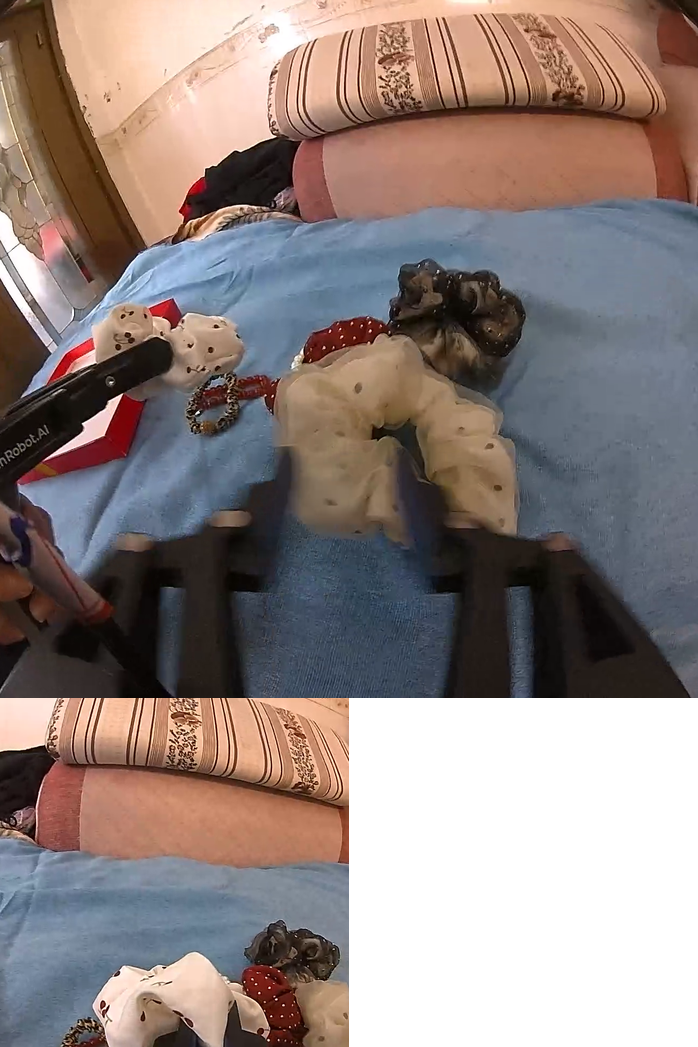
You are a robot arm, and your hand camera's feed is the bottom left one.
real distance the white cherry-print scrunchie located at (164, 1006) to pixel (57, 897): 31.5 cm
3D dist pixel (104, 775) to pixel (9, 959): 42.2 cm
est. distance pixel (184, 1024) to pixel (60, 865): 44.6 cm
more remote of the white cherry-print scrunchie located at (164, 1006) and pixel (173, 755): pixel (173, 755)
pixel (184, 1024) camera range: 8.4 cm
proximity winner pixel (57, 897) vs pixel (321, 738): pixel (57, 897)
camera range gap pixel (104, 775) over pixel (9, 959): 31.5 cm
